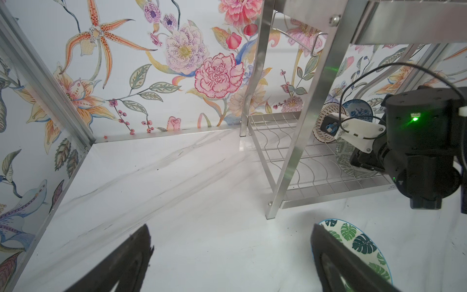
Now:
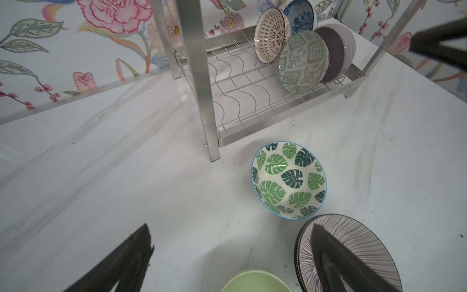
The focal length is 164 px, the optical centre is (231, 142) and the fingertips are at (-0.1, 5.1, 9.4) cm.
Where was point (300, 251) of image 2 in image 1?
out of view
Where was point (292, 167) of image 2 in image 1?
[349, 250]
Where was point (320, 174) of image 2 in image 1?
[384, 268]
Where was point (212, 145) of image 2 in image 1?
[275, 204]
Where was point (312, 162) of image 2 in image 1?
[373, 251]
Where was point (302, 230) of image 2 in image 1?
out of view
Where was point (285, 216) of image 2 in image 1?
out of view
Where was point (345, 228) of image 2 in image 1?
out of view
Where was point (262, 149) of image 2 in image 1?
[321, 222]
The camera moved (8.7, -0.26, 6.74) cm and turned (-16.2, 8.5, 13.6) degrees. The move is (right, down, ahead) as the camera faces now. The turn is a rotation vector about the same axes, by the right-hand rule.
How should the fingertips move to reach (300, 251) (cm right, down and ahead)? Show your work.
In image 1: out of view, so can't triangulate
Depth by eye ~ 21.3 cm
Right of the camera ~ 9.1 cm
Down from the camera ~ 13.3 cm
From the fingertips = (right, down, depth) - fingertips = (9.1, 13.3, 21.3) - (-0.1, 5.1, 9.4) = (9.2, 8.2, 11.9) cm
Between the fingers? no
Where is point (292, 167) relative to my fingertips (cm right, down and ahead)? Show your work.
In image 1: (349, 250)
Lens distortion: small
Without the rotation = (349, 250) rotated by (16.2, -8.5, -13.6) degrees = (319, 165)
Shift in x = 319 - 292 = 27 px
Pixels from centre = 319 - 231 = 88 px
Depth = (focal length * move right - pixels from centre * move ahead) / shift = (164 * 8.7 - 88 * 6.74) / 27 = (1426.8 - 593.12) / 27 = 833.68 / 27 = 30.9 cm
Right of the camera ~ 11.6 cm
Down from the camera ~ 4.4 cm
From the fingertips = (right, down, depth) - fingertips = (11.6, 4.4, 30.9) - (-0.1, 5.1, 9.4) = (11.7, -0.7, 21.5) cm
Between the fingers? no
